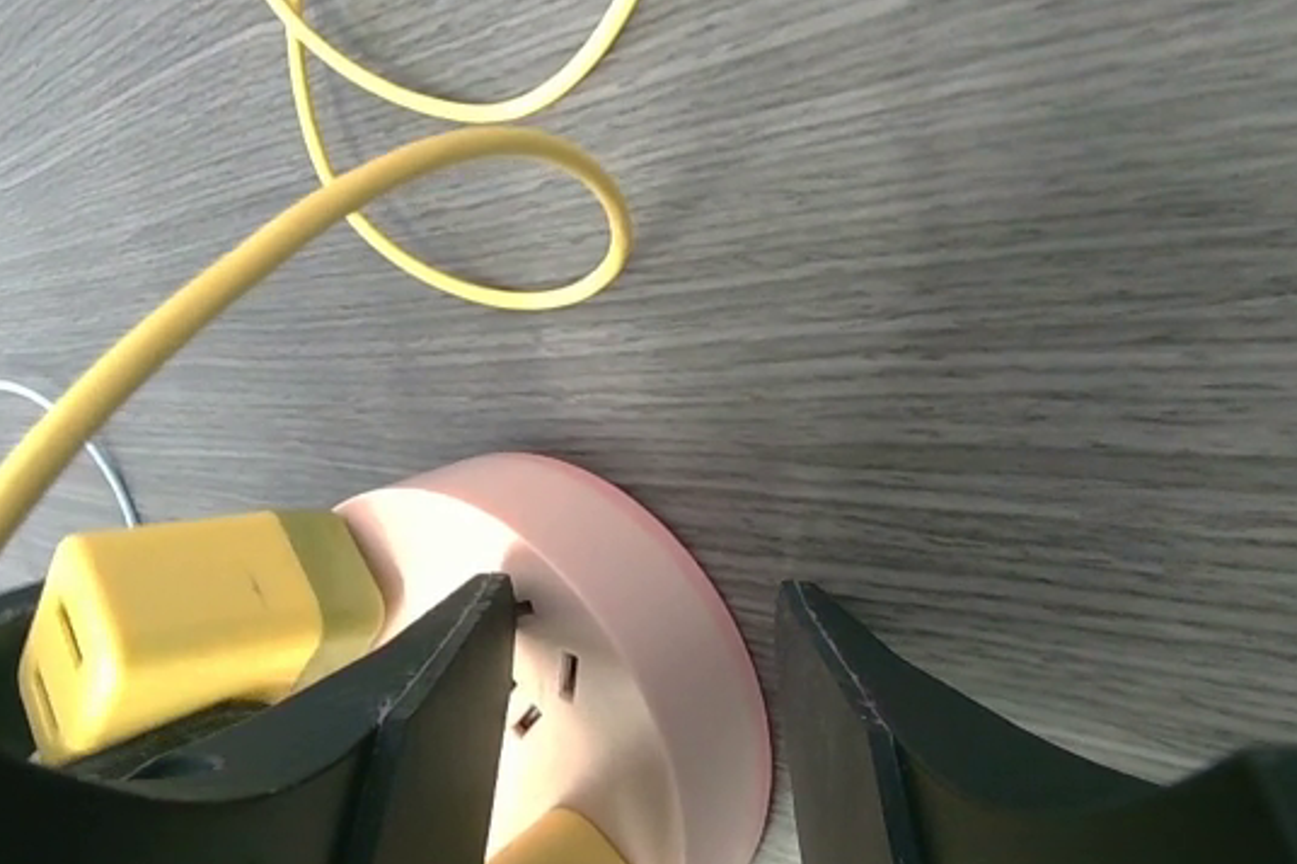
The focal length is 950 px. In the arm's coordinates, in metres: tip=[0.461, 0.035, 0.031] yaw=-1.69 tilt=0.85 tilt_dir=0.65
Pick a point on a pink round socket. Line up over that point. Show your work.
Pink round socket: pixel (635, 727)
Going straight down, the gripper lands at: (643, 597)
Error right in the image ≈ 0.006 m
Error up in the image ≈ -0.016 m
Image right, in the arm's axes = (cos(yaw), sin(yaw)) = (cos(-1.69), sin(-1.69)) = (-0.119, -0.993)
Image up, in the arm's axes = (-sin(yaw), cos(yaw)) = (0.993, -0.119)
Move = error right × image right + error up × image up = 0.006 × (-0.119, -0.993) + (-0.016) × (0.993, -0.119) = (-0.017, -0.004) m
Target = tip + move = (0.461, 0.035) + (-0.017, -0.004) = (0.444, 0.031) m
Distance to move = √((-0.017)² + (-0.004)²) = 0.017 m
Already lined up (within 0.02 m)? 0.017 < 0.02, so yes
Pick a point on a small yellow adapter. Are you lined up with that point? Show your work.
Small yellow adapter: pixel (160, 623)
Going straight down, the gripper lands at: (643, 597)
Error right in the image ≈ -0.046 m
Error up in the image ≈ 0.002 m
Image right, in the arm's axes = (cos(yaw), sin(yaw)) = (cos(-1.69), sin(-1.69)) = (-0.119, -0.993)
Image up, in the arm's axes = (-sin(yaw), cos(yaw)) = (0.993, -0.119)
Move = error right × image right + error up × image up = -0.046 × (-0.119, -0.993) + 0.002 × (0.993, -0.119) = (0.007, 0.045) m
Target = tip + move = (0.461, 0.035) + (0.007, 0.045) = (0.468, 0.080) m
Distance to move = √(0.007² + 0.045²) = 0.046 m
Lined up (within 0.02 m)? 0.046 ≥ 0.02, so no
